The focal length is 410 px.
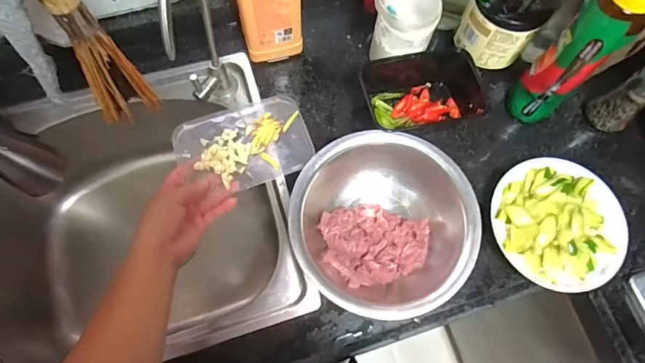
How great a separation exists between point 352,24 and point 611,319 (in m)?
0.585

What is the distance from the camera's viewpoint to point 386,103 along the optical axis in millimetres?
614

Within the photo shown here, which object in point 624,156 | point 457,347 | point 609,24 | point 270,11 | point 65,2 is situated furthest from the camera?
point 457,347

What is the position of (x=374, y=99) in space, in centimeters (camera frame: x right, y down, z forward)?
(7.8, -12.3, 61.6)

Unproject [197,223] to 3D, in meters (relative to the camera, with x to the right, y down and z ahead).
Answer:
(-0.153, 0.052, 0.503)

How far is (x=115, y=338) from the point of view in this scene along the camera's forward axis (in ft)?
1.267

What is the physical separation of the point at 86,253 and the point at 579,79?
0.836m

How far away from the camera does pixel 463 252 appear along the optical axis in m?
0.496

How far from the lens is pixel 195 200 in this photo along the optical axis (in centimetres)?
50.5

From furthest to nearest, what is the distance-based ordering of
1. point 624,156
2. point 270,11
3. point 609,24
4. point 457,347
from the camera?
point 457,347
point 624,156
point 270,11
point 609,24

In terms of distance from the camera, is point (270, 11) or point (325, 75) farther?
point (325, 75)

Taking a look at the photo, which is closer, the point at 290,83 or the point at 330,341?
the point at 330,341

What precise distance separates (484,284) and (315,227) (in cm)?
23.8

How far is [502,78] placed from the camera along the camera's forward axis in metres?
0.639

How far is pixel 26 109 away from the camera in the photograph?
1.926 feet

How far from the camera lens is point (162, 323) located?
432 mm

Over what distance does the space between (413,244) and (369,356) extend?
0.814 m

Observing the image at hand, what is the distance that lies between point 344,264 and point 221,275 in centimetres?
30.8

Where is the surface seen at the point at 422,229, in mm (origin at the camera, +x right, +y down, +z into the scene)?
(128, 62, 524)

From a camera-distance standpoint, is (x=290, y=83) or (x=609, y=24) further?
(x=290, y=83)

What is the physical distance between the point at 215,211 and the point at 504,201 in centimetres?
38.7

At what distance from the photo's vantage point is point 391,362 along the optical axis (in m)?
1.192

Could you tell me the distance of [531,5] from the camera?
503 millimetres
